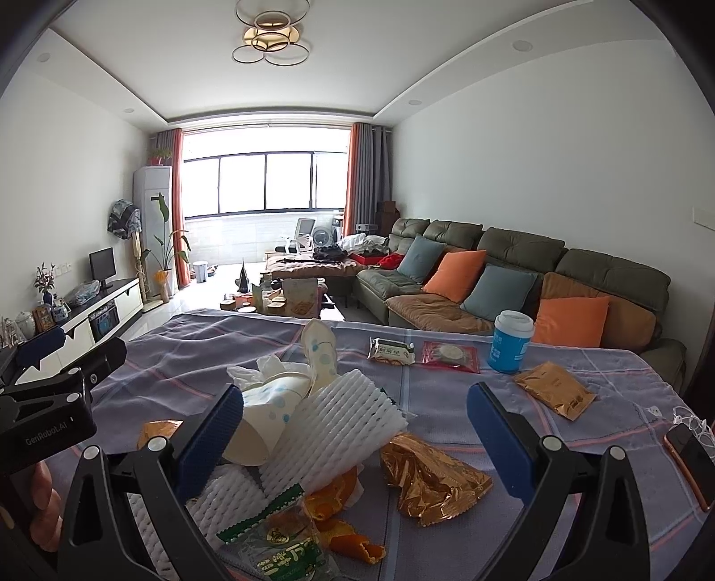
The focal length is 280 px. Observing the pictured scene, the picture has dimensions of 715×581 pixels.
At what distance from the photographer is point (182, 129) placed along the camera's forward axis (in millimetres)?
2657

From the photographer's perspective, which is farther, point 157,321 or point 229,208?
point 229,208

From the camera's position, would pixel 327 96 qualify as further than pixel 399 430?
Yes

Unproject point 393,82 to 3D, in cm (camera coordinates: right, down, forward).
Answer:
(41.2, -234.5, 212.5)

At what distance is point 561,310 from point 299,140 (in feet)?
14.905

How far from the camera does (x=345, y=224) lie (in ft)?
12.527

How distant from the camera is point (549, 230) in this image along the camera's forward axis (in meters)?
1.405

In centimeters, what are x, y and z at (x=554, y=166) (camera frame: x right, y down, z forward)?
(131.6, -92.0, 125.8)

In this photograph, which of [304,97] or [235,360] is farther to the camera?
[304,97]

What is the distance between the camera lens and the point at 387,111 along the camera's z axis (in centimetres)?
285.3

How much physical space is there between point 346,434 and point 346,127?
163.32 inches

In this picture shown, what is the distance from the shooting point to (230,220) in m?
4.412

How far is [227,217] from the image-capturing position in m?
4.376

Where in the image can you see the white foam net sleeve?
[344, 420]

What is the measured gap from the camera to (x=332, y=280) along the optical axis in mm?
2557

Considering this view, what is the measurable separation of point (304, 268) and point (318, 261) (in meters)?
0.404

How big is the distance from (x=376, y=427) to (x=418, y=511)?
0.072m

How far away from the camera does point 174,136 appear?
2612mm
